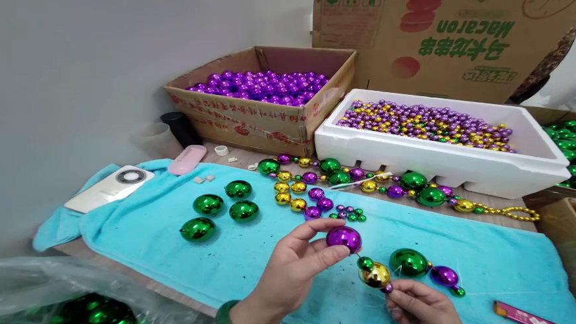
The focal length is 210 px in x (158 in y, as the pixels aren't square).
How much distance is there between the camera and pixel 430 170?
17.96 inches

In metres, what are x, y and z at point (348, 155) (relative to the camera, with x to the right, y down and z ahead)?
(0.160, -0.021, 0.526)

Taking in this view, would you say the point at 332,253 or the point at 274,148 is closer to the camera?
the point at 332,253

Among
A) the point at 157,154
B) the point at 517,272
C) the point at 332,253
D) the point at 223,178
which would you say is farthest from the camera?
the point at 157,154

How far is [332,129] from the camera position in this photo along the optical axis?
0.48 metres

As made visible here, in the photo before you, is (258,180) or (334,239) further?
(258,180)

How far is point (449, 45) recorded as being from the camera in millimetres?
610

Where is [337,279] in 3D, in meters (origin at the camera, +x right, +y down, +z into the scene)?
(0.084, 0.260, 0.321)

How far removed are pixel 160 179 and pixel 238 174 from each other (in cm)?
19.2

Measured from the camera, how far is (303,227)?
0.743ft

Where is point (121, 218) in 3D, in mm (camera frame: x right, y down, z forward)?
(-355, 164, 478)

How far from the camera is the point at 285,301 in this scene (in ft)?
0.59

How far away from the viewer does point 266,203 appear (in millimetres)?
470

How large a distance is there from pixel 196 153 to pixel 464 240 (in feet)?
2.31

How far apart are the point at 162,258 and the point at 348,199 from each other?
39.7 cm

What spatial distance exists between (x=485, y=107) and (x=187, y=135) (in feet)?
2.92

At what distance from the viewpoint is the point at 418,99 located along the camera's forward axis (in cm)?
61.6

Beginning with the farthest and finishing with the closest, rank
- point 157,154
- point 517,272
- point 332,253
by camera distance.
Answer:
point 157,154 → point 517,272 → point 332,253

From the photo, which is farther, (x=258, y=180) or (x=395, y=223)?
(x=258, y=180)

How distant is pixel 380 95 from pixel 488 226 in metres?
0.54

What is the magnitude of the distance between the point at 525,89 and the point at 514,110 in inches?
31.47

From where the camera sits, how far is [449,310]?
20.9cm

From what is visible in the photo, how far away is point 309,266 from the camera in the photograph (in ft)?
0.59
